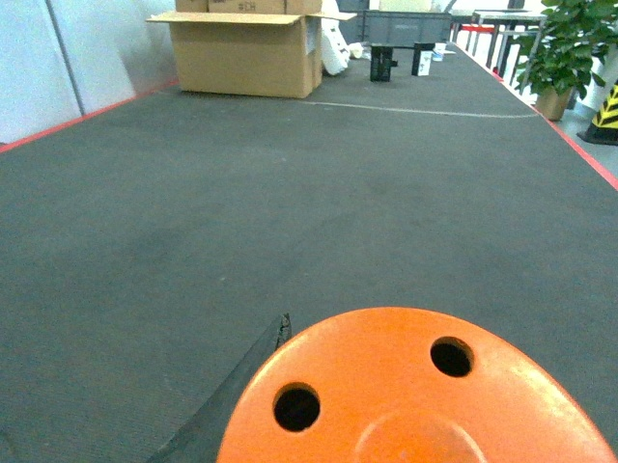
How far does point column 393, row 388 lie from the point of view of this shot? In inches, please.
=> The depth is 2.8 inches.
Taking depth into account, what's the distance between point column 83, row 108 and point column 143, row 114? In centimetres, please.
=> roughly 17.8 centimetres
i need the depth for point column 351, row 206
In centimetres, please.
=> Estimated at 65.5 centimetres.
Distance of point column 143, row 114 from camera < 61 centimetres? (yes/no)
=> no
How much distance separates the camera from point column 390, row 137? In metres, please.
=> Maybe 0.984 metres.
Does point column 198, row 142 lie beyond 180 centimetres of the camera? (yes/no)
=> no
